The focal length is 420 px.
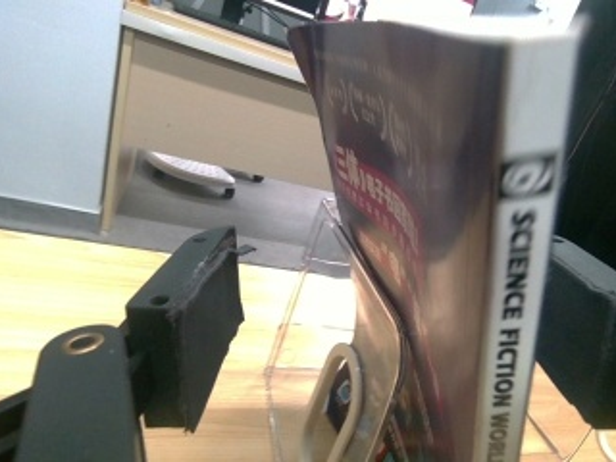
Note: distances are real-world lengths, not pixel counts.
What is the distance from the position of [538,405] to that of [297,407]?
0.238m

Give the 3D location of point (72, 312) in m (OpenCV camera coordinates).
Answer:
(-0.172, 0.060, 0.312)

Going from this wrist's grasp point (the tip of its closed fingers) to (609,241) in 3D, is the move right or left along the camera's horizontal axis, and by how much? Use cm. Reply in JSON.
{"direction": "right", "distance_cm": 98.5}

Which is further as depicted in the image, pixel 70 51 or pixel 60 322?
pixel 70 51

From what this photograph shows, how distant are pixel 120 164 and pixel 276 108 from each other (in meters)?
0.574

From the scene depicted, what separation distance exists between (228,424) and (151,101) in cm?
125.2

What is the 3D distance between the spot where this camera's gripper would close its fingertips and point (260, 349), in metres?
0.247

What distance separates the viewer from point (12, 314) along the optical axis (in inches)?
11.60

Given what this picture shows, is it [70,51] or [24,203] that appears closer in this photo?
[70,51]

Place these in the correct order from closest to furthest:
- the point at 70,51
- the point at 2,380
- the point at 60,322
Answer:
the point at 2,380, the point at 60,322, the point at 70,51

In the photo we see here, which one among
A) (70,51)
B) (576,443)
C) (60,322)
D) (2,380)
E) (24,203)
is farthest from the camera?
(24,203)

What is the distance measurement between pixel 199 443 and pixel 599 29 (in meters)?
1.580

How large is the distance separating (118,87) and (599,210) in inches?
62.55

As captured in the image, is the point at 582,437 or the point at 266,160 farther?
the point at 266,160

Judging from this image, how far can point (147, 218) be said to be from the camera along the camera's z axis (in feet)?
5.351

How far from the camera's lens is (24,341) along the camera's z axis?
278 mm

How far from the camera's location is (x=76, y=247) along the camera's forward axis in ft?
1.242

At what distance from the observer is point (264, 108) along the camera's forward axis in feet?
4.561

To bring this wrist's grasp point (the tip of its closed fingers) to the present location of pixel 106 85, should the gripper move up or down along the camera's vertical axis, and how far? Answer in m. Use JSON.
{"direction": "up", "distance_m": 0.435}

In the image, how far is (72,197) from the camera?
1.401m

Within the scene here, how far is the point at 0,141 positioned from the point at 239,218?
2.867ft

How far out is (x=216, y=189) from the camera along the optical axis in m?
2.035

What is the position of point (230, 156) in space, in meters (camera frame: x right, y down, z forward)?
(-0.267, -0.255, 1.455)

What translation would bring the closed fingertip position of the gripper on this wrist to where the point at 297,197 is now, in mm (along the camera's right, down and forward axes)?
(-70, -192, 2185)

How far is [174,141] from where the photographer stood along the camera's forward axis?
54.87 inches

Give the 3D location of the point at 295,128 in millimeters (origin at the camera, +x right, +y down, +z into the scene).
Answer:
(-41, -354, 1441)

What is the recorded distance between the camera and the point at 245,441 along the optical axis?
0.856 feet
